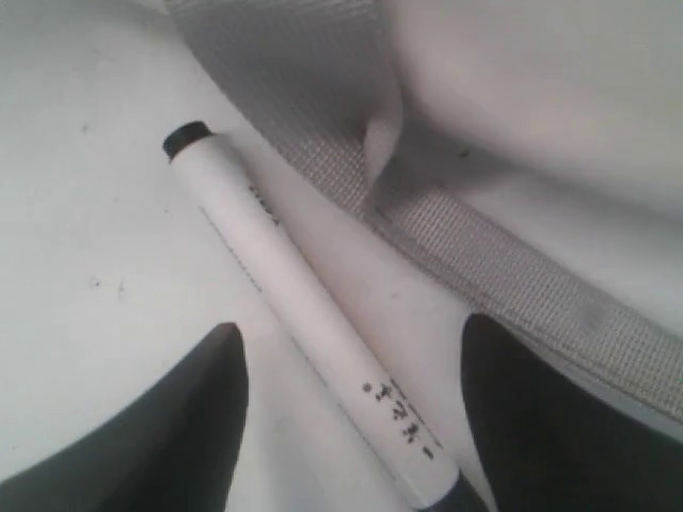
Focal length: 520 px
The point at (242, 427) lies at roughly 115 mm from the camera.
Seen from the camera, the point at (346, 427) lies at a depth of 132 mm.
The camera depth at the point at (63, 237) is 142 mm.
The distance from the camera to the point at (502, 213) is 128 mm.
The range from the camera to the point at (430, 162) is 130 mm.
The picture puts the point at (229, 184) at a depth of 129 mm.
distance from the point at (63, 237) to the point at (346, 427) is roughly 90 mm
